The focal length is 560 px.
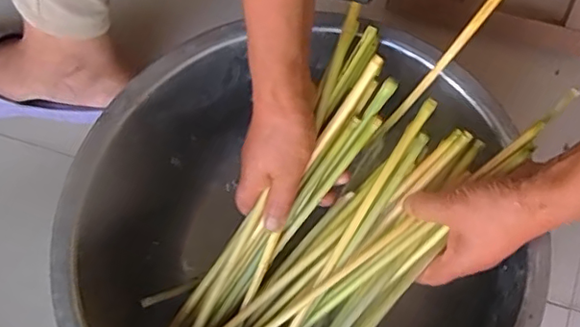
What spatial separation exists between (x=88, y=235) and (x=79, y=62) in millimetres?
177

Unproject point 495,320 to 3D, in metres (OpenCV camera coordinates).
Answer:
(0.172, 0.132, 0.450)

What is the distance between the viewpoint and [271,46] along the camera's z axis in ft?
1.252

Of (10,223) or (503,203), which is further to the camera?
(10,223)

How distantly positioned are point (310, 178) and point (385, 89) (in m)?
0.097

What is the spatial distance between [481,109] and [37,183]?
0.507 m

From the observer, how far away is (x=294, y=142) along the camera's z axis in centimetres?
42.8

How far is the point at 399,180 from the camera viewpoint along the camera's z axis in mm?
436

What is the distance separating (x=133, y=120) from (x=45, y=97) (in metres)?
0.164

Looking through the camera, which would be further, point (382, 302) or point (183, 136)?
point (183, 136)

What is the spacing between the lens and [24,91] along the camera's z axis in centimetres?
60.8

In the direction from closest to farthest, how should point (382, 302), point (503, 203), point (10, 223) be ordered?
1. point (503, 203)
2. point (382, 302)
3. point (10, 223)

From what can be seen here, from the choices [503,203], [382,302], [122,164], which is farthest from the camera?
[122,164]

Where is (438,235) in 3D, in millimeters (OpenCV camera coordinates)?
(116, 56, 425)

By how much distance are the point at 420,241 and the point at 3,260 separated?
0.494m

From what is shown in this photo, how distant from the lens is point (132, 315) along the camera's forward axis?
1.717 feet

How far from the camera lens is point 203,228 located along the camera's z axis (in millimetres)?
584

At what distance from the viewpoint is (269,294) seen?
488 millimetres

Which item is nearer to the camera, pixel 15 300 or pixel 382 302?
pixel 382 302

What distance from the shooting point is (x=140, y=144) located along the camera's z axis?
52.8 centimetres

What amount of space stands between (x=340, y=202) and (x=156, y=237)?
7.47 inches

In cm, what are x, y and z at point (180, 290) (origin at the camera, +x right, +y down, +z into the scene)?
(-10.1, 12.1, 54.6)

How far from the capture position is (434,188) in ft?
1.461
